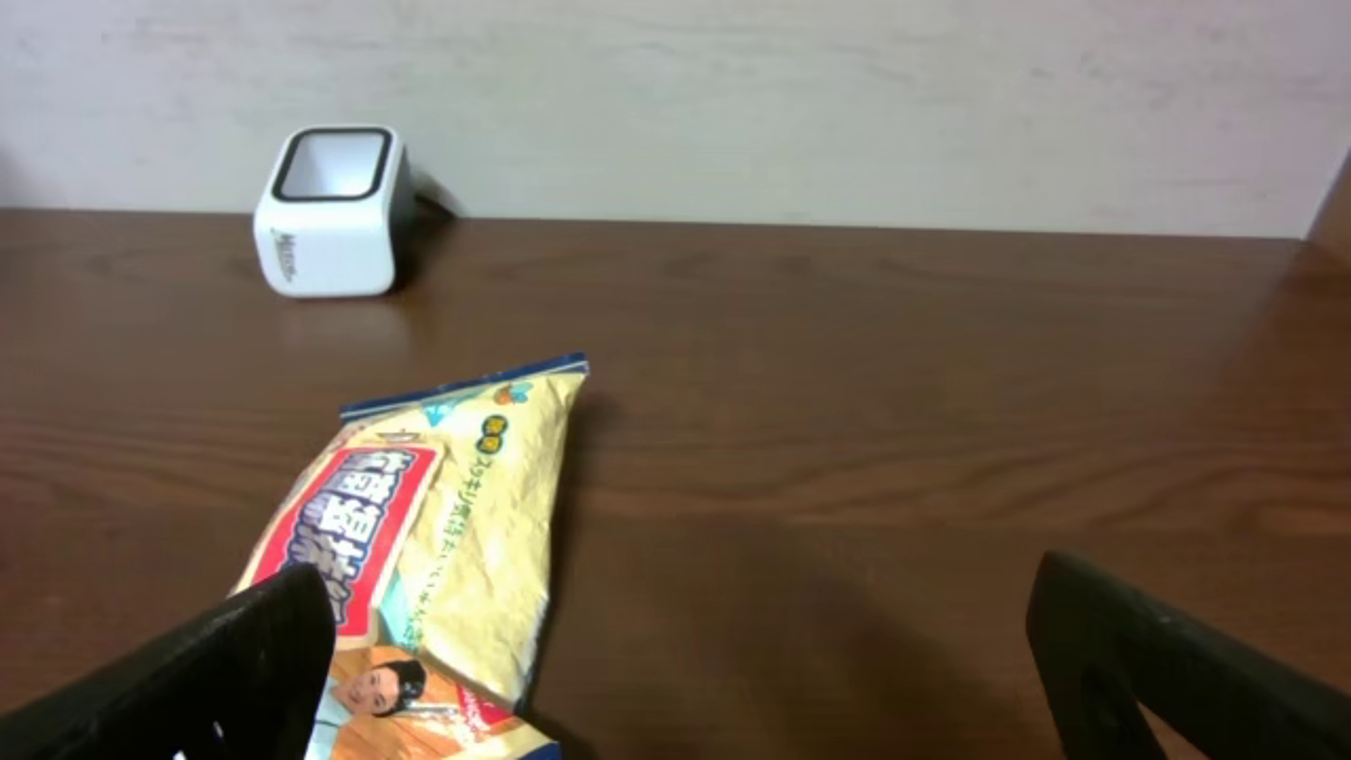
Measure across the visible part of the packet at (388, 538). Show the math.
Actual size ~ 9.9 cm
Endpoints: (268, 524), (546, 558)
Apparent size = sqrt((546 - 268)**2 + (558 - 524)**2) = 280 px
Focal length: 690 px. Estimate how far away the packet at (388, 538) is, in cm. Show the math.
Distance = focal length * actual size / apparent size = 690 * 9.9 / 280 = 24.4 cm
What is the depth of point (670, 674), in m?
0.24
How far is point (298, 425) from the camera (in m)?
0.36
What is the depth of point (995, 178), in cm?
56.4
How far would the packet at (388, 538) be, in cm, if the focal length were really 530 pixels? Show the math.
Distance = focal length * actual size / apparent size = 530 * 9.9 / 280 = 18.7 cm
